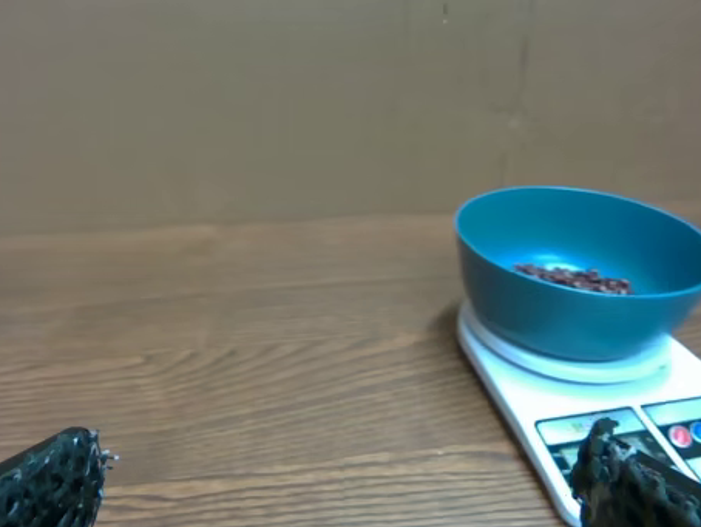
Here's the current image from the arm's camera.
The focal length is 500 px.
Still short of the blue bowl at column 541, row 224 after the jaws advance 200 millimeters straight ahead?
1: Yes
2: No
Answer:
1
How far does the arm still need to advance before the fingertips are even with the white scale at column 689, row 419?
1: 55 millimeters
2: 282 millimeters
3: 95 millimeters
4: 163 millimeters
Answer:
4
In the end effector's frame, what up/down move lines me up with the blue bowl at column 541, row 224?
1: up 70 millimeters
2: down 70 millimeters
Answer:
2
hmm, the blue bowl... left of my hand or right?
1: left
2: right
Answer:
2
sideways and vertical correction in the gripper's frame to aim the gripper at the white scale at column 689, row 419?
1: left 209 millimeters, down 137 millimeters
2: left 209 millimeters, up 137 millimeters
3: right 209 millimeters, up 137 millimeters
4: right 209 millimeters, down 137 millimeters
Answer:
4
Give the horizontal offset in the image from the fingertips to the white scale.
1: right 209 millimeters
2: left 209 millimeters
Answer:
1
